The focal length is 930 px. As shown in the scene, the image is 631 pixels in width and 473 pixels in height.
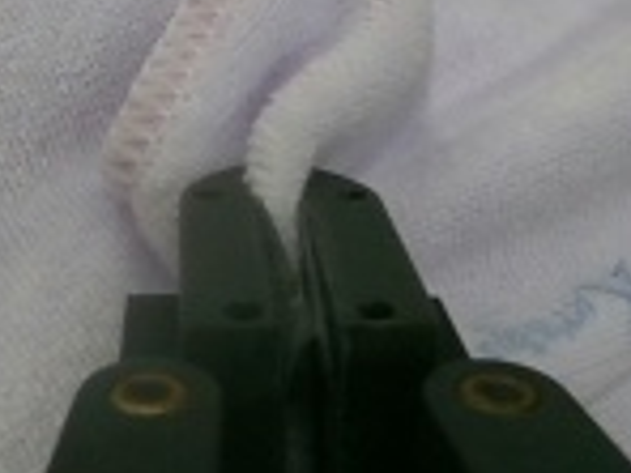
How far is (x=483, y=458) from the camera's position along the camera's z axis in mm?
66

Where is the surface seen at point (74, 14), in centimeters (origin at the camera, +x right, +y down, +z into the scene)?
(-3.2, -2.9, 11.8)

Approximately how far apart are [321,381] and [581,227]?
0.070 meters

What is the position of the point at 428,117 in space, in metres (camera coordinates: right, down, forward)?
(0.016, -0.017, 0.136)

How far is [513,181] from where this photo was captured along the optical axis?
0.434 feet

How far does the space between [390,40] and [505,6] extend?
0.036 m

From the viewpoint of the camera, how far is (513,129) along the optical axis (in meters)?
0.138

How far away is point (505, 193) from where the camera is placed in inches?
5.18

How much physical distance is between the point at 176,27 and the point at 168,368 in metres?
0.059

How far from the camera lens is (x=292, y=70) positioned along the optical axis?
4.84 inches

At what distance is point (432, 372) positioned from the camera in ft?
0.258

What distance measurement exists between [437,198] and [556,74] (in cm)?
3.7

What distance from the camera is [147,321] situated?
0.085 meters

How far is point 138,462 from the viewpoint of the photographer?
63mm

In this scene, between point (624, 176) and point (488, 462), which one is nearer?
point (488, 462)

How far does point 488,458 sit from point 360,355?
1.5 cm

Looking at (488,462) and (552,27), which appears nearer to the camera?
(488,462)

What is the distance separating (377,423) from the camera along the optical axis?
7.9 cm

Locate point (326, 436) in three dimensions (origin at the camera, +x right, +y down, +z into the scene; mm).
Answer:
(1, 18, 84)
